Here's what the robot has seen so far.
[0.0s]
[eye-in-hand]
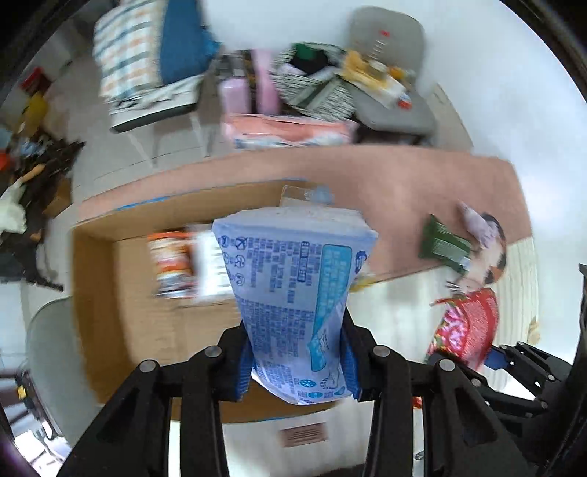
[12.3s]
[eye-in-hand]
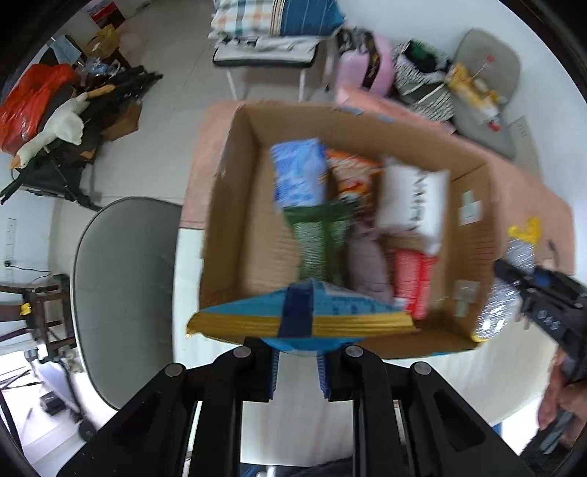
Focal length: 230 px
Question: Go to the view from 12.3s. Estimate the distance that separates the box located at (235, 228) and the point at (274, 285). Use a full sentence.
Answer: A string stretched from the box located at (235, 228) to the point at (274, 285) would measure 9.1 centimetres.

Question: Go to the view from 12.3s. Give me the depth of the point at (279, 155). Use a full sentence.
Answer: Relative to the camera, the point at (279, 155) sits at a depth of 25.9 centimetres.

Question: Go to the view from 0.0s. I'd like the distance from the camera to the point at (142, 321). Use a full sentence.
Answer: The point at (142, 321) lies at roughly 29.3 centimetres from the camera.

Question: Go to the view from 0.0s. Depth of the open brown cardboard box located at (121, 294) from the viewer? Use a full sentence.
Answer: Relative to the camera, the open brown cardboard box located at (121, 294) sits at a depth of 29.3 centimetres.

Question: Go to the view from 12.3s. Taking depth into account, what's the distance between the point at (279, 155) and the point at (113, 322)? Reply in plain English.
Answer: Straight-line distance, the point at (279, 155) to the point at (113, 322): 32.2 centimetres.

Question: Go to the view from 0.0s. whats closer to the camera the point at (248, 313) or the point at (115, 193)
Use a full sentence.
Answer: Measured from the camera, the closer of the point at (248, 313) and the point at (115, 193) is the point at (248, 313).

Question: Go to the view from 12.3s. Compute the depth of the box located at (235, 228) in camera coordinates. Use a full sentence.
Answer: The box located at (235, 228) is at a depth of 27.0 centimetres.

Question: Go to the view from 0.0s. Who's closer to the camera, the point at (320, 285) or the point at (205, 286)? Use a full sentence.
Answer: Between the point at (205, 286) and the point at (320, 285), the nearer to the camera turns out to be the point at (320, 285).

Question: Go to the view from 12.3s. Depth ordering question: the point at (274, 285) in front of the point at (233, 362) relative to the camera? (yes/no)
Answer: No

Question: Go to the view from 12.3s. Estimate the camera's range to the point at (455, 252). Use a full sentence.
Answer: The image puts the point at (455, 252) at a depth of 27.8 centimetres.

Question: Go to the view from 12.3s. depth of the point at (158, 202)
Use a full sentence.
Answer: Relative to the camera, the point at (158, 202) sits at a depth of 31.3 centimetres.

